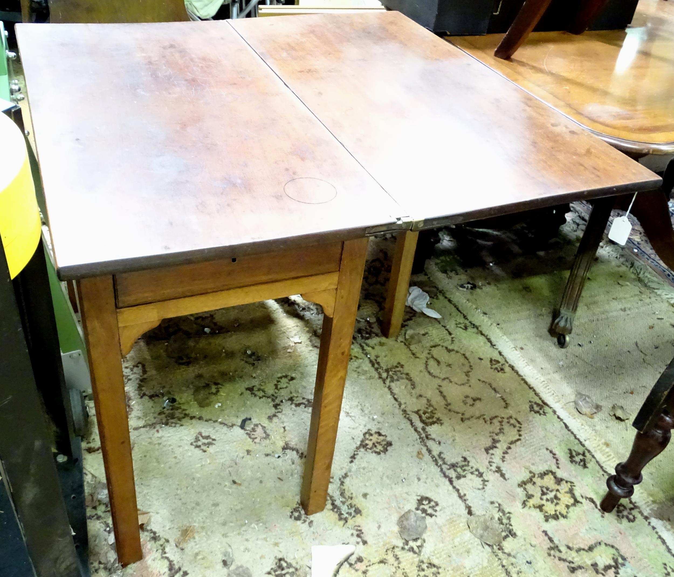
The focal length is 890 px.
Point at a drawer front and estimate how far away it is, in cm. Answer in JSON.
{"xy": [224, 274], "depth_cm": 120.4}
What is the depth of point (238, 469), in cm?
163.0
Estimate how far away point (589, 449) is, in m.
1.771
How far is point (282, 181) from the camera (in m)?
1.249
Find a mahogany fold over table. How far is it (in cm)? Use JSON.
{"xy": [272, 177], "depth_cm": 125.4}
